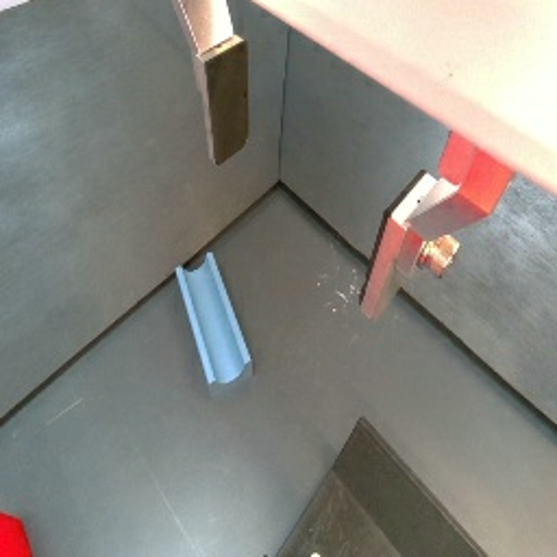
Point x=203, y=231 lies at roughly 36 cm from the camera.
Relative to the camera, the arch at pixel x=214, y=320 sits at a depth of 32 cm.
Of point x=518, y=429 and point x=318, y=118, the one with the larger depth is point x=318, y=118.
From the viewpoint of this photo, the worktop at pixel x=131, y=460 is 27 cm away.
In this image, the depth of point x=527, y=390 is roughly 28 cm.
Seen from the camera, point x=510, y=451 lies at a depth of 27 cm.
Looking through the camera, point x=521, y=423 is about 28 cm away.
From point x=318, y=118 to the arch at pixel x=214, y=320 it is 21 cm.
